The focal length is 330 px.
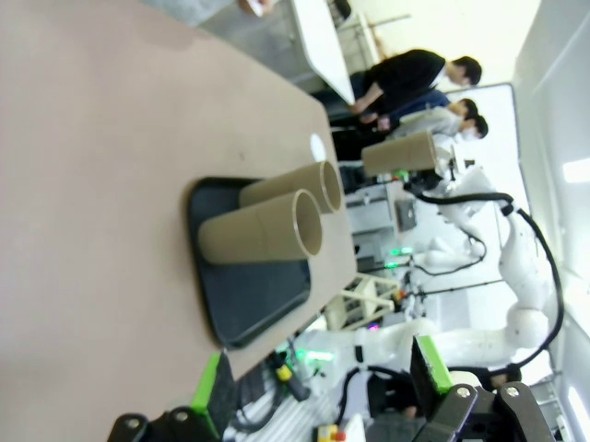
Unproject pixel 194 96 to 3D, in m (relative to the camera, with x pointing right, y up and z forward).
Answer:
(-0.163, 0.208, 0.488)

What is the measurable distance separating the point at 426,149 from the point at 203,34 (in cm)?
52.4

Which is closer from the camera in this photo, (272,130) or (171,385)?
(171,385)

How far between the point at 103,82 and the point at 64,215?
0.172 meters

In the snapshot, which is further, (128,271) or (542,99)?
(542,99)

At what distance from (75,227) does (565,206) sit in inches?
159.64

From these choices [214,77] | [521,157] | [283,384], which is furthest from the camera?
[521,157]

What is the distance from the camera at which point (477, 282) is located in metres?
2.972

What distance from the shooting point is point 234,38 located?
2.025 m

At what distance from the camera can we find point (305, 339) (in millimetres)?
1008

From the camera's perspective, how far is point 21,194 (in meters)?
0.235

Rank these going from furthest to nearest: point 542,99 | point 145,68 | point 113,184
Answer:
point 542,99, point 145,68, point 113,184

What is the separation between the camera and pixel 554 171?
115.93 inches

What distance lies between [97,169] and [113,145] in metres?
0.040

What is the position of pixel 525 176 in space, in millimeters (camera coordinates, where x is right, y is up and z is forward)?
(2821, 627, 3431)

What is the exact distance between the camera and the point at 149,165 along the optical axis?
1.294 feet

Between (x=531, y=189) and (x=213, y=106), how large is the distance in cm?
420.4

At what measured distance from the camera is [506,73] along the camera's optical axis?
3.170 meters

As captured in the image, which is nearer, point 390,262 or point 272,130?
point 272,130

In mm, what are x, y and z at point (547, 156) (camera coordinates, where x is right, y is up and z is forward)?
(2919, 828, 3063)

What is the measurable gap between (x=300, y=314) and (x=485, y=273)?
2.921m

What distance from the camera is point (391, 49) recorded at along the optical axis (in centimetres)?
348.3

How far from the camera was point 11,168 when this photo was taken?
226mm
